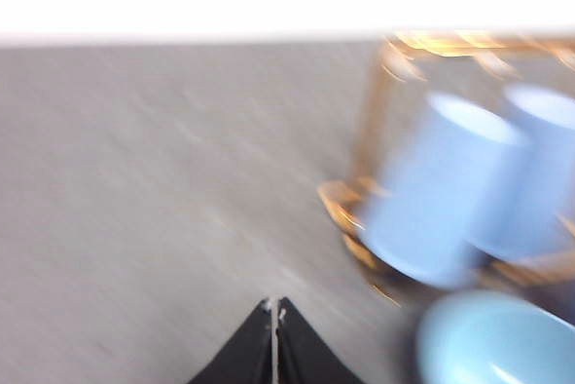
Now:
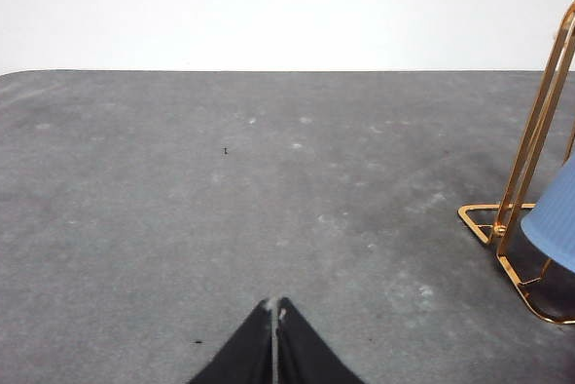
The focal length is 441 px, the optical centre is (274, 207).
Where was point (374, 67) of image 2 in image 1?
[261, 34]
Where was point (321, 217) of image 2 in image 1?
[207, 208]
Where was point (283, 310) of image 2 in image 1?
on the gripper
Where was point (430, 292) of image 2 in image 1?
[293, 271]
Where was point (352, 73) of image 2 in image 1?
[241, 41]
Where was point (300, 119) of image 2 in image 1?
[187, 100]
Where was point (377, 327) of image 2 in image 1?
hidden
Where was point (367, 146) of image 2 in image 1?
[251, 129]
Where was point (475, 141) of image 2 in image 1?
[344, 118]
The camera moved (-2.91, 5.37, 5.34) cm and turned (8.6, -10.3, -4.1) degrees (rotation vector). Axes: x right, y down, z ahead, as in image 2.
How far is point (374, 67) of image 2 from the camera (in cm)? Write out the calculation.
In image 1: (261, 34)
Lens distortion: small
With the camera's turn undone = (261, 34) rotated by (-8.6, 10.3, 4.1) degrees = (349, 107)
Parallax in y = 107 - 67 = 40 px
Pixels from centre = 107 - 207 = -100 px
Depth = (focal length * move down - pixels from centre * move ahead) / parallax = (441 * 5.37 - (-100) * 5.34) / 40 = (2368.17 - (-534)) / 40 = 2902.17 / 40 = 72.6 cm
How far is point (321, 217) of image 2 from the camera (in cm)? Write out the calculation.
In image 1: (207, 208)
Lens distortion: small
With the camera's turn undone = (207, 208) rotated by (-8.6, 10.3, 4.1) degrees = (284, 272)
Parallax in y = 272 - 217 = 55 px
Pixels from centre = 272 - 207 = 65 px
Depth = (focal length * move down - pixels from centre * move ahead) / parallax = (441 * 5.37 - 65 * 5.34) / 55 = (2368.17 - 347.1) / 55 = 2021.07 / 55 = 36.7 cm
